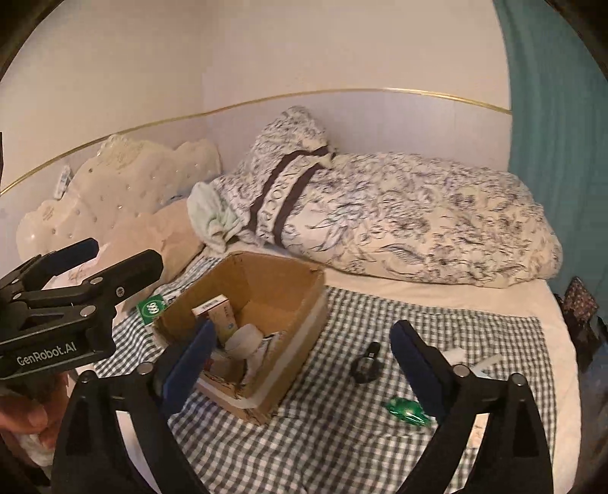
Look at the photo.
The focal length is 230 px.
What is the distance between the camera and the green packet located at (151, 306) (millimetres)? about 465 mm
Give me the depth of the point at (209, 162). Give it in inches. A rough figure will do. about 62 in
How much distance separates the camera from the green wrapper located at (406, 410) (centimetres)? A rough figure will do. about 28 cm
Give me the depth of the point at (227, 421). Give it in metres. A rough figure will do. about 0.31 m
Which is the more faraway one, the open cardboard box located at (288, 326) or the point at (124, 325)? the point at (124, 325)
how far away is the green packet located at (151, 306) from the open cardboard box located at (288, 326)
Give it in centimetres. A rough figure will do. about 37 cm
